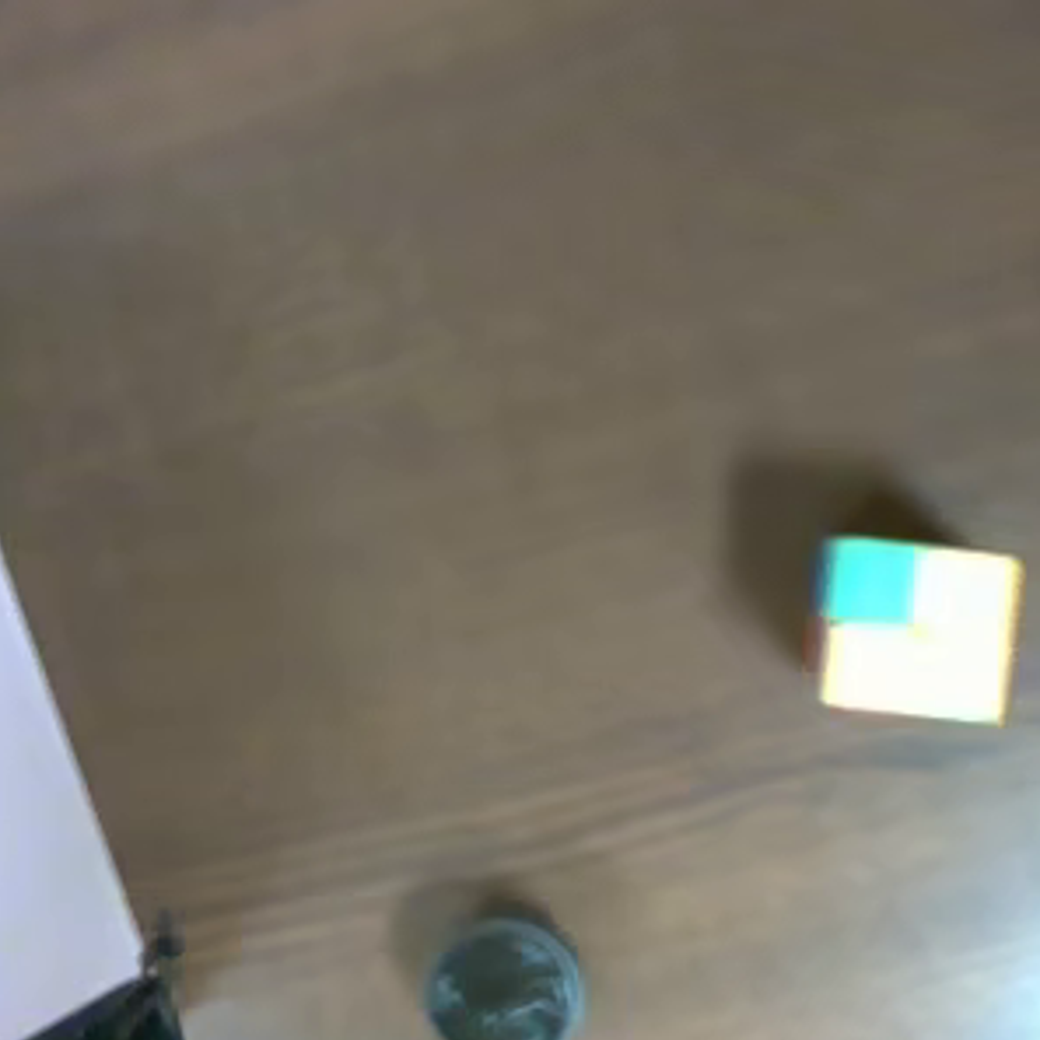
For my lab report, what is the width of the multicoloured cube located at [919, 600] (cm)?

It measures about 5.7cm.

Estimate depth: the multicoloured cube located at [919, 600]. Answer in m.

Its depth is about 0.335m.

